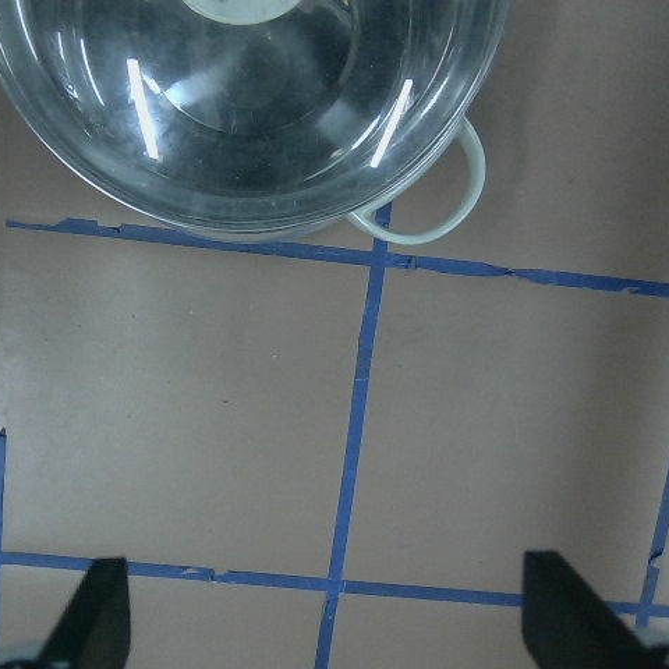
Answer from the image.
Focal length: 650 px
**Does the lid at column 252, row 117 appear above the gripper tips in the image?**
yes

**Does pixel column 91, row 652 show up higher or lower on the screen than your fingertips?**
lower

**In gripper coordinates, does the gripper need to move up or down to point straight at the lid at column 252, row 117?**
up

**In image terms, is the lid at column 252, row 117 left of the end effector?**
yes

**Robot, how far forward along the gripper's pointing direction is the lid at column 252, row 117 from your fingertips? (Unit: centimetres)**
25.4 centimetres

